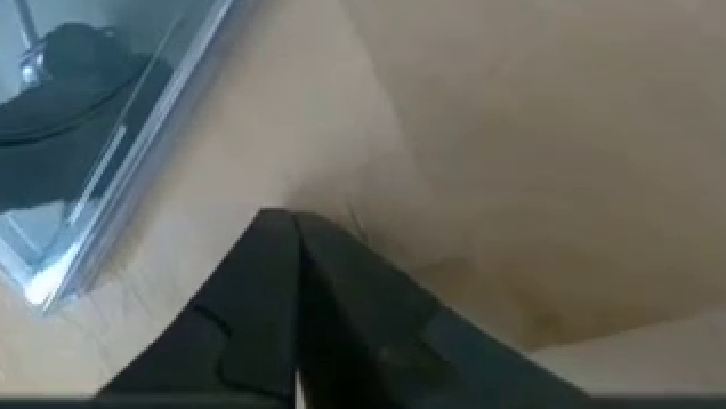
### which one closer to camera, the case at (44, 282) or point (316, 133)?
point (316, 133)

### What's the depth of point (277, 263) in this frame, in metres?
about 0.085 m

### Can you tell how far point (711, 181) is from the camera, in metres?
about 0.087 m

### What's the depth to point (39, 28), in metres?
about 0.109 m

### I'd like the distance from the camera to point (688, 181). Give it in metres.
about 0.088 m

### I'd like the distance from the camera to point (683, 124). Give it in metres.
about 0.086 m

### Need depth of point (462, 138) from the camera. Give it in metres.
about 0.094 m

